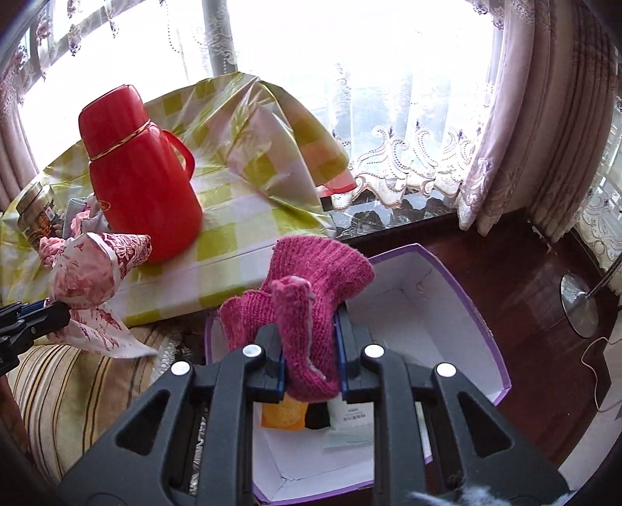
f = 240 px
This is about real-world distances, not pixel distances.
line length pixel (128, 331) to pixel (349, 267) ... 275 mm
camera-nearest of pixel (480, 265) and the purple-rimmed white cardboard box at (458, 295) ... the purple-rimmed white cardboard box at (458, 295)
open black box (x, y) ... no open black box in view
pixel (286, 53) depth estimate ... 557 mm
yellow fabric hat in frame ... 0
